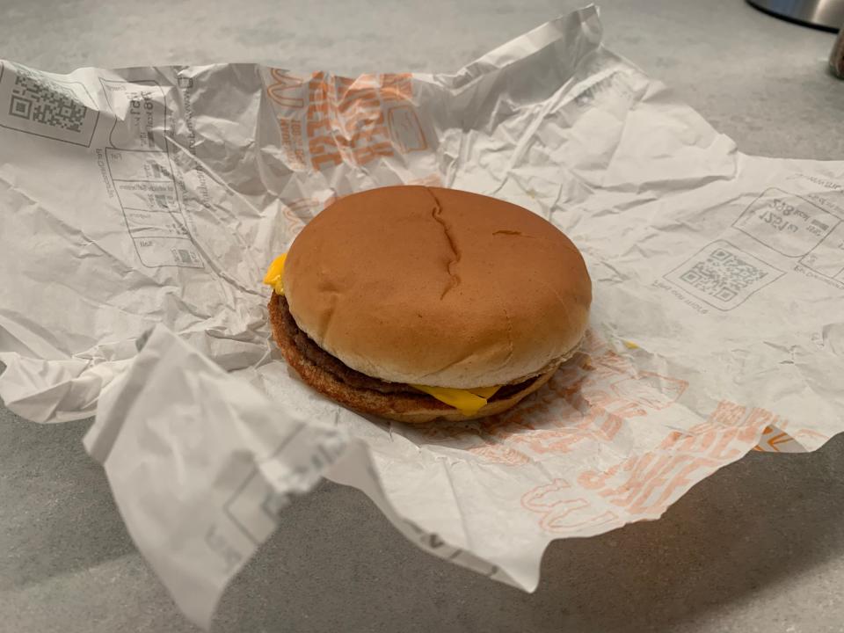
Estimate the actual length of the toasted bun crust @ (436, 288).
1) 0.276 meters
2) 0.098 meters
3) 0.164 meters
2
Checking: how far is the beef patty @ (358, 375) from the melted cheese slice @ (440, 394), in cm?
2.7 centimeters.
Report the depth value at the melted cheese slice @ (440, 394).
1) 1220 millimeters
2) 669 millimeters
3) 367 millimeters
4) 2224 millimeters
3
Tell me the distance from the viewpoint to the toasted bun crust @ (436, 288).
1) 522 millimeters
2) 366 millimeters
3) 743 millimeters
2
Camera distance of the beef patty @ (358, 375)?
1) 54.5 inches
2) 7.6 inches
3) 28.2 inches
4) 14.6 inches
4
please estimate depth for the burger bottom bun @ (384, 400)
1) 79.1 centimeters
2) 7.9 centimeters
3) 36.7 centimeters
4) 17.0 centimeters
3
